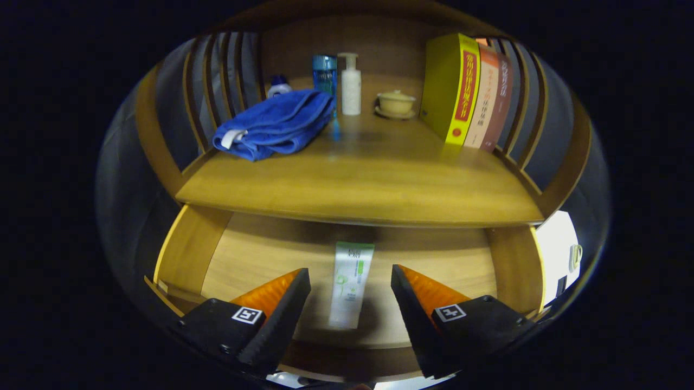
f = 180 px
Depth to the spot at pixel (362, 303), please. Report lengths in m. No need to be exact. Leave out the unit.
0.20
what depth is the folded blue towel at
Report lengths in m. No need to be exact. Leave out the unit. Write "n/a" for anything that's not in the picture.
0.20
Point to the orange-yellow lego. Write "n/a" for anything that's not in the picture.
n/a
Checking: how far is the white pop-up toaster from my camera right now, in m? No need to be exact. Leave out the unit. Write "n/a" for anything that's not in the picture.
n/a
